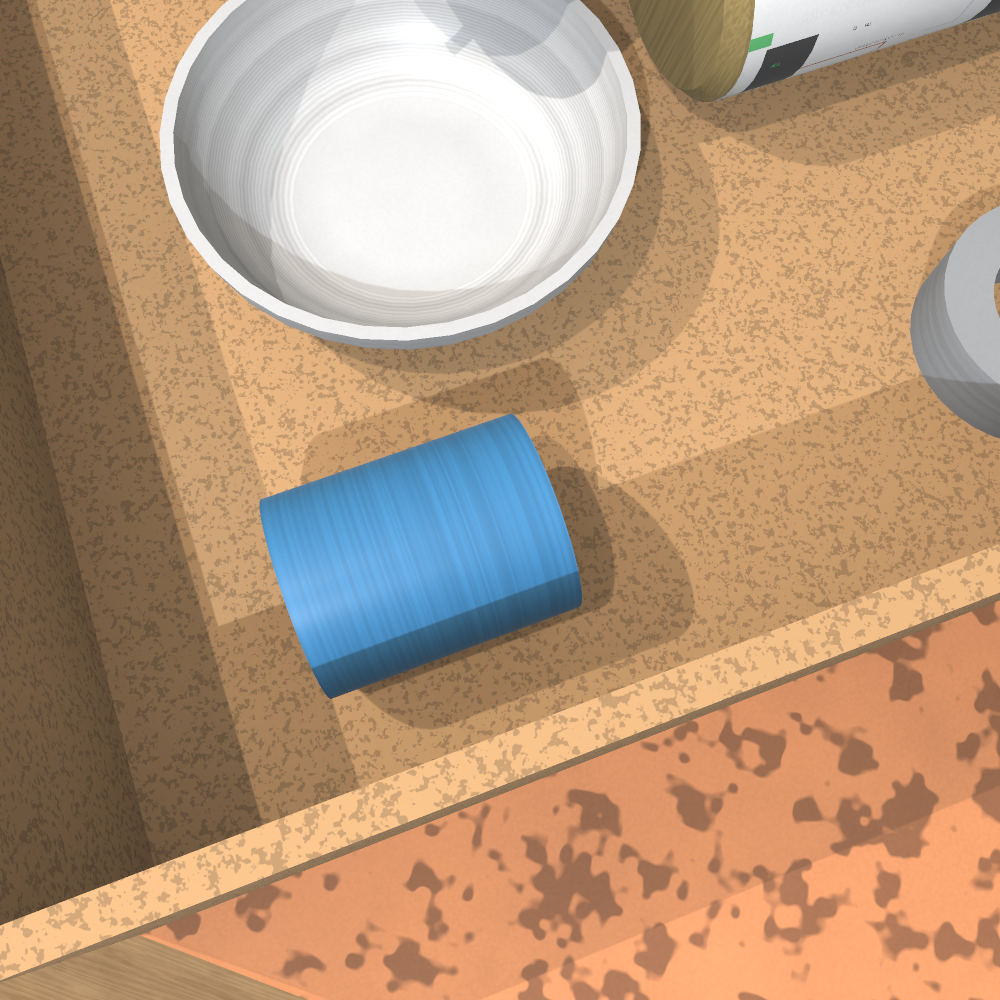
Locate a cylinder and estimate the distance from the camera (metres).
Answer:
(421, 554), 0.179 metres

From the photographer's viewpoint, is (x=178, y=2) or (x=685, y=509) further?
(x=178, y=2)

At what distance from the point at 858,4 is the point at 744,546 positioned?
12.2 centimetres

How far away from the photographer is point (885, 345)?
238mm

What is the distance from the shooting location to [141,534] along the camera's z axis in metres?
0.22

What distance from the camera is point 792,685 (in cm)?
21.6

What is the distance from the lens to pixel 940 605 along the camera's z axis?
14.6 centimetres

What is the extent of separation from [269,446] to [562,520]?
8.1 centimetres

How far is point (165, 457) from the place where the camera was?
22.8 cm

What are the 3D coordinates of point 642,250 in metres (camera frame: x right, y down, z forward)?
(0.035, -0.062, 0.245)

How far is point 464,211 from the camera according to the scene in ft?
0.80

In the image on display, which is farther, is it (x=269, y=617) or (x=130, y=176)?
(x=130, y=176)

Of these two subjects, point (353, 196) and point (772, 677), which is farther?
point (353, 196)

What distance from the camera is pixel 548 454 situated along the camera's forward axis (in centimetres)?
22.9

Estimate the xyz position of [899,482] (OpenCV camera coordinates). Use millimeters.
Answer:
(91, -4, 227)

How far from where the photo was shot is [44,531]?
0.21 metres

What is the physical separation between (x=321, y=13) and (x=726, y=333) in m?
0.13

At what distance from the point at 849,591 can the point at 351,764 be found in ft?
0.38
